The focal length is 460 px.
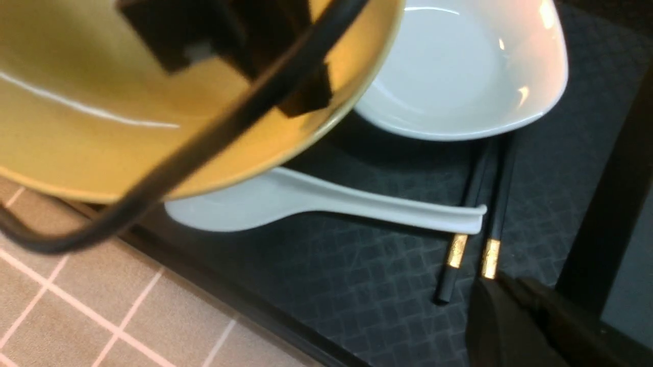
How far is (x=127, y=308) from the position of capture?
0.789 feet

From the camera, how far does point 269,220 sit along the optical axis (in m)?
0.251

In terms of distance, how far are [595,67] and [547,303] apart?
23.1cm

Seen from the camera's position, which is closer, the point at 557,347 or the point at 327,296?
the point at 557,347

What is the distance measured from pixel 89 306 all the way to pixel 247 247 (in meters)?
0.086

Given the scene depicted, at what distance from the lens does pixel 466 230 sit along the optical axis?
244 mm

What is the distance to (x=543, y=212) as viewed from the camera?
248 mm

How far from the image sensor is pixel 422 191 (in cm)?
25.4

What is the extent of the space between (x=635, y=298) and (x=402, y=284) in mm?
106

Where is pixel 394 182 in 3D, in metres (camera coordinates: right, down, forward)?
(0.032, -0.005, 0.256)

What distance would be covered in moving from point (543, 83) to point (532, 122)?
2.2cm

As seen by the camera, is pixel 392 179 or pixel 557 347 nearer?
pixel 557 347

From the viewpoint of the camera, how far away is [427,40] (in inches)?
11.10

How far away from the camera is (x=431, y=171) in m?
0.258

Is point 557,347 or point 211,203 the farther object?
point 211,203

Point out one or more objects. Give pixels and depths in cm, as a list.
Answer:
- spoon [331, 201]: 25.2 cm

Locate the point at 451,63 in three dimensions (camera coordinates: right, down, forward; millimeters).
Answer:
(69, -77, 277)

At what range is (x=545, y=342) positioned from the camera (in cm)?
8.8
